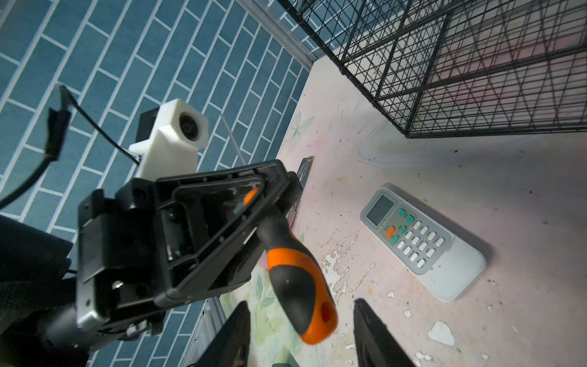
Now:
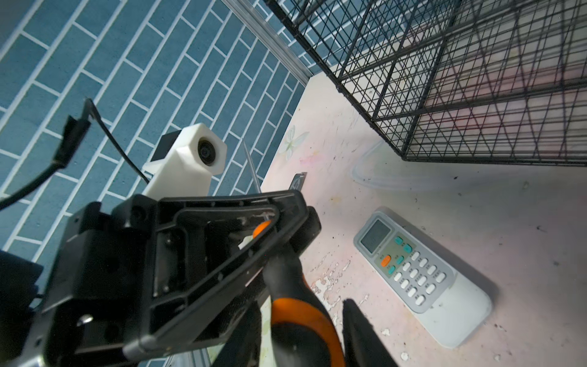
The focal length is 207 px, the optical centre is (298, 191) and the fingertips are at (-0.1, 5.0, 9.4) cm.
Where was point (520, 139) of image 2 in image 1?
[518, 110]
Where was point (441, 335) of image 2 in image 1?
[440, 292]
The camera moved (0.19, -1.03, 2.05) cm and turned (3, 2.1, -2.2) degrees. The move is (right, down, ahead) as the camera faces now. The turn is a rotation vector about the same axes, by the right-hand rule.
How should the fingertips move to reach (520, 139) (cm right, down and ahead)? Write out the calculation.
Same point in image 1: (518, 110)
Lens distortion: small
Without the rotation = (518, 110) rotated by (-3, -2.1, 2.2) degrees = (501, 133)
Parallax in x = 501 - 520 = -19 px
Pixels from centre = 501 - 298 = 203 px
Depth = (focal length * move right - pixels from centre * move ahead) / parallax = (207 * 0.19 - 203 * 2.05) / (-19) = (39.33 - 416.15) / (-19) = -376.82 / (-19) = 19.8 cm
Right of the camera ≈ 21.2 cm
Down from the camera ≈ -4.8 cm
Offset = (right, down, depth) - fingertips = (21.2, -4.8, 19.8) - (-0.1, 5.0, 9.4) = (21.3, -9.8, 10.4) cm
Would the fingertips close on that exact spot? no
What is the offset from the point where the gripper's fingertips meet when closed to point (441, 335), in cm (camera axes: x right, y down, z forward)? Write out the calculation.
Same point in image 1: (440, 292)
Lens distortion: small
Without the rotation = (440, 292) rotated by (-3, -2.1, 2.2) degrees = (429, 308)
Parallax in y = 308 - 335 = -27 px
Pixels from centre = 308 - 191 = 117 px
Depth = (focal length * move down - pixels from centre * move ahead) / parallax = (207 * (-1.03) - 117 * 2.05) / (-27) = (-213.21 - 239.85) / (-27) = -453.06 / (-27) = 16.8 cm
Right of the camera ≈ 11.6 cm
Down from the camera ≈ 10.9 cm
Offset = (right, down, depth) - fingertips = (11.6, 10.9, 16.8) - (-0.1, 5.0, 9.4) = (11.7, 5.9, 7.4) cm
Would the fingertips close on that exact spot? no
